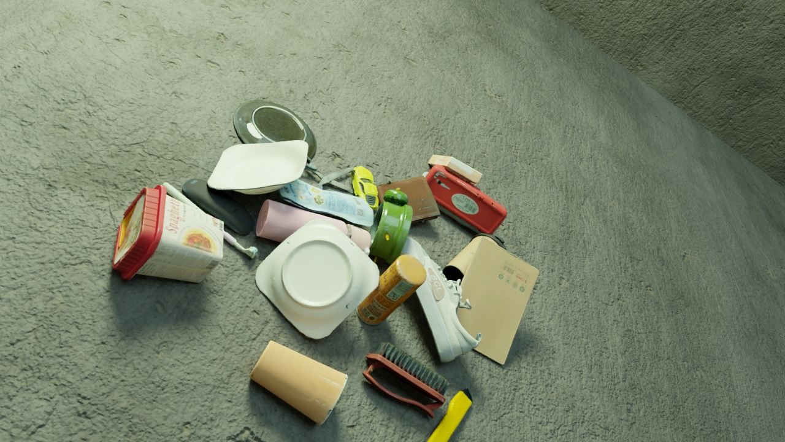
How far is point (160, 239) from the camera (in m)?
0.756
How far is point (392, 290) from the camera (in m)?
0.914
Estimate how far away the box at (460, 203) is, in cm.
128.5
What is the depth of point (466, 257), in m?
1.111
